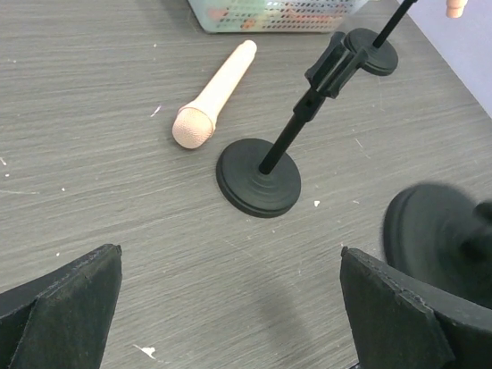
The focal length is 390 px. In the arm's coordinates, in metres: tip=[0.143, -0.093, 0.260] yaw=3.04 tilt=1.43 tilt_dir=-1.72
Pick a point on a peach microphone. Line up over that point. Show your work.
Peach microphone: pixel (193, 129)
Where the gripper would land: (144, 361)
Gap right in the picture ≈ 0.021 m
Gap up in the picture ≈ 0.251 m
Picture right, in the arm's axes = (cos(yaw), sin(yaw)) = (cos(3.04), sin(3.04)) = (-0.995, 0.101)
Picture up, in the arm's axes = (-sin(yaw), cos(yaw)) = (-0.101, -0.995)
Move = gap right * picture right + gap up * picture up = 0.021 * (-0.995, 0.101) + 0.251 * (-0.101, -0.995) = (-0.046, -0.248) m
Goal = tip + move = (0.143, -0.093) + (-0.046, -0.248) = (0.097, -0.341) m
Length of the move = sqrt((-0.046)^2 + (-0.248)^2) = 0.252 m
Lined up before the move (within 0.02 m)? 0.252 >= 0.02, so no
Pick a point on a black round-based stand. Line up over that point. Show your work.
Black round-based stand: pixel (263, 194)
Where the gripper would land: (144, 361)
Gap right in the picture ≈ 0.116 m
Gap up in the picture ≈ 0.194 m
Picture right, in the arm's axes = (cos(yaw), sin(yaw)) = (cos(3.04), sin(3.04)) = (-0.995, 0.101)
Picture up, in the arm's axes = (-sin(yaw), cos(yaw)) = (-0.101, -0.995)
Move = gap right * picture right + gap up * picture up = 0.116 * (-0.995, 0.101) + 0.194 * (-0.101, -0.995) = (-0.135, -0.181) m
Goal = tip + move = (0.143, -0.093) + (-0.135, -0.181) = (0.008, -0.274) m
Length of the move = sqrt((-0.135)^2 + (-0.181)^2) = 0.226 m
Lined up before the move (within 0.02 m)? 0.226 >= 0.02, so no
